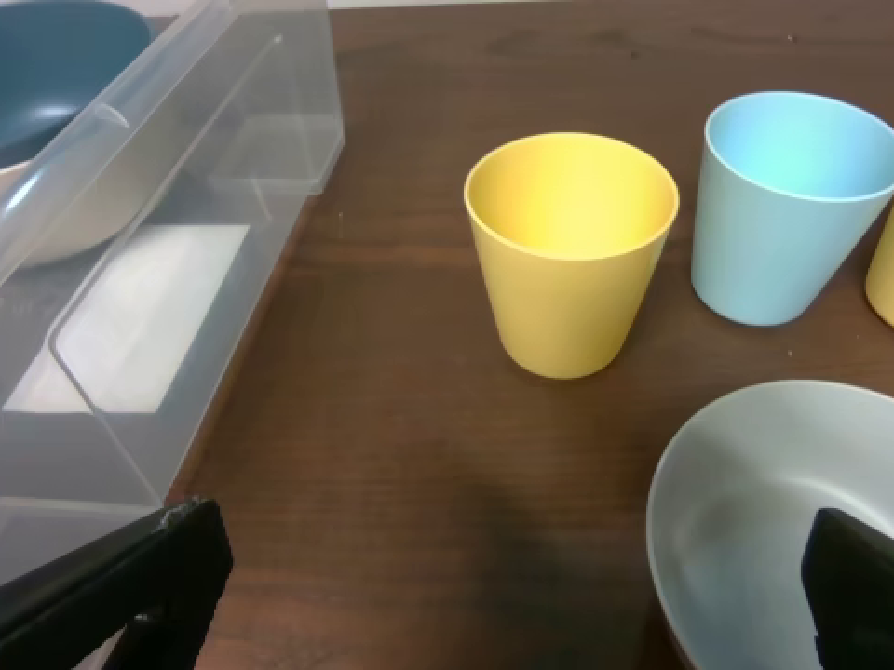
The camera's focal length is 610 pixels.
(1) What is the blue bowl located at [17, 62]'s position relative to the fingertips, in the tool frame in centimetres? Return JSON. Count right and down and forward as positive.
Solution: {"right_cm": -27.0, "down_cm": -7.0, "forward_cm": 28.6}
